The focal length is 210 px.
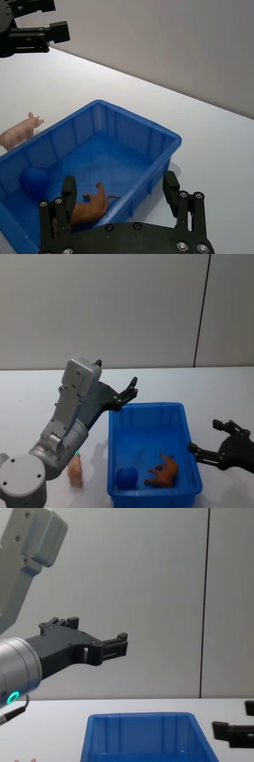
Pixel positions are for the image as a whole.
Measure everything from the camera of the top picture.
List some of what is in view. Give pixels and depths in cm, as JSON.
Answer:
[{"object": "doll", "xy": [20, 132], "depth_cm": 35.9}]

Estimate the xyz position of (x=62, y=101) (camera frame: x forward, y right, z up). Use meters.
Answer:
(0.525, -0.165, 0.066)

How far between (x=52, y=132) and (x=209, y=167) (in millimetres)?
272

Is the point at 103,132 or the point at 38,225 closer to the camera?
the point at 38,225

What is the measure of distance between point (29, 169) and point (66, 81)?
36.6 cm

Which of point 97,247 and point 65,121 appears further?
point 65,121

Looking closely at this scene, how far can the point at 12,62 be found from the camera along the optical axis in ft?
2.269

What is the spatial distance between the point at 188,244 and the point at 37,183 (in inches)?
9.47

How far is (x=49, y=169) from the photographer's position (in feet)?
1.120

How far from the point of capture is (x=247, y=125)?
0.461 metres

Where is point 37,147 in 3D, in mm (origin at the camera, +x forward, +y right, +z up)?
(311, -137, -31)

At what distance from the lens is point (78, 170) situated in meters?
0.345

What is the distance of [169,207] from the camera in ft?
1.000

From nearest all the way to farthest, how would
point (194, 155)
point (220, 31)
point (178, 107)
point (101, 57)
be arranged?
point (194, 155) < point (220, 31) < point (178, 107) < point (101, 57)

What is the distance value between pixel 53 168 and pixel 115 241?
0.268 m

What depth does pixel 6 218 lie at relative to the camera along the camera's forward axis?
209mm

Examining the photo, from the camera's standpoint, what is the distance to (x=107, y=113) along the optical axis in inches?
15.09

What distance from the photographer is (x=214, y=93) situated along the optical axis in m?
0.517
